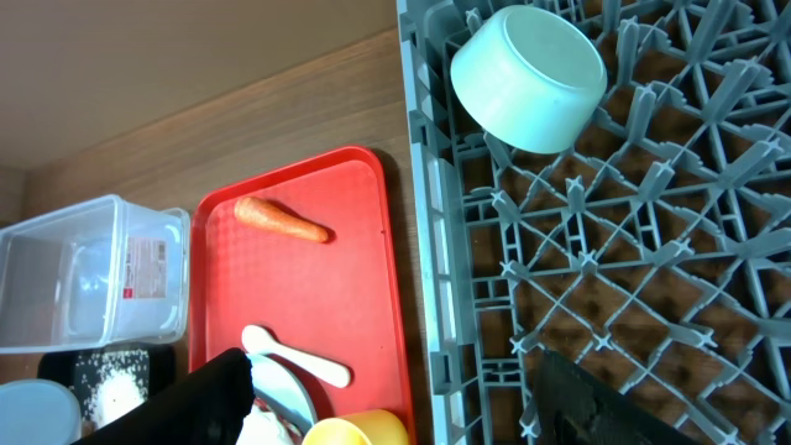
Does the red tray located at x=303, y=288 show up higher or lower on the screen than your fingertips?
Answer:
higher
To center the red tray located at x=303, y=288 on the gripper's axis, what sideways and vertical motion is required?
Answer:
left by 10.4 cm; down by 19.1 cm
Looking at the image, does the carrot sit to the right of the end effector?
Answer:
no
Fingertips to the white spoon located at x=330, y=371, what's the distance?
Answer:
35.3 cm
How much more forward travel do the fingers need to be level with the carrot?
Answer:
36.0 cm
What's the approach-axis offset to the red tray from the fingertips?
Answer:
31.6 cm
